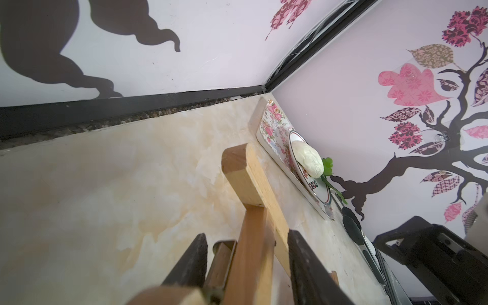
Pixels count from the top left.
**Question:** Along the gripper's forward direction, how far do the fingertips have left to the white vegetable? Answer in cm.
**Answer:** 30.5

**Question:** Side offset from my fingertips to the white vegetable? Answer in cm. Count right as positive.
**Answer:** 15.4

